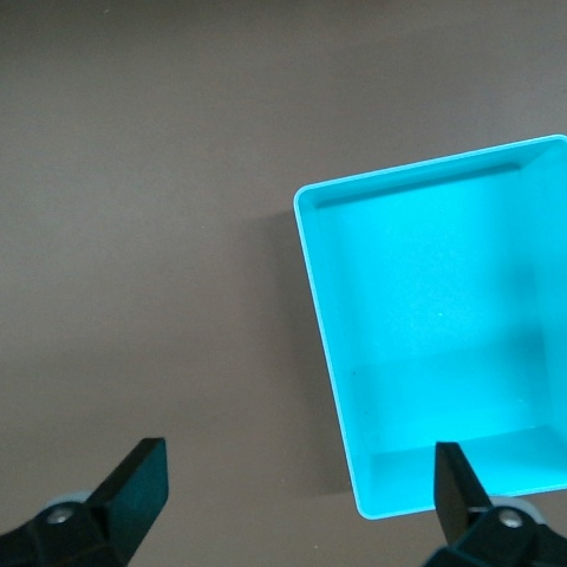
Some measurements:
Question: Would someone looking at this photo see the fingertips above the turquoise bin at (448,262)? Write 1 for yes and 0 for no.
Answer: 0

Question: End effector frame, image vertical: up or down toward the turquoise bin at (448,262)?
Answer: Up

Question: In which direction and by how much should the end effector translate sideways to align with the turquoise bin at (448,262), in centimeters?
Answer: Right 13.7 centimeters

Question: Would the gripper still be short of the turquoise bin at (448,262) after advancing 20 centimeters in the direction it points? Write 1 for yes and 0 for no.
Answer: 1

